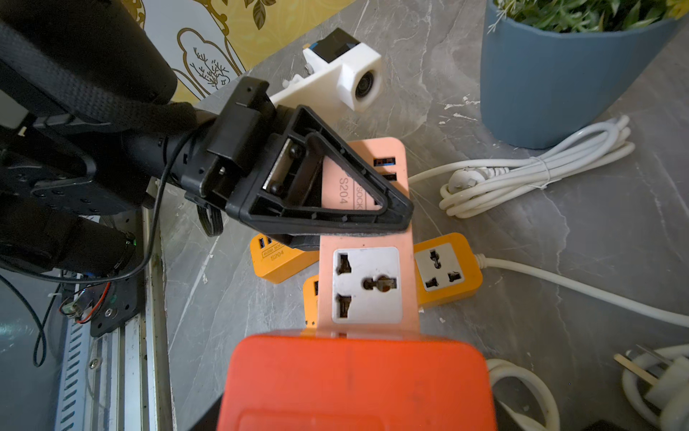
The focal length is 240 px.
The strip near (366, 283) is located 2.9 cm from the end effector's fingertips.
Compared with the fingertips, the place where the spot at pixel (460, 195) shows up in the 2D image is higher.
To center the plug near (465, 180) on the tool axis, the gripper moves 11.8 cm right and 0.7 cm up.
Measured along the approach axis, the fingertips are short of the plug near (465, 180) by 18.1 cm.
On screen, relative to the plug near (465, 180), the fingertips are lower.
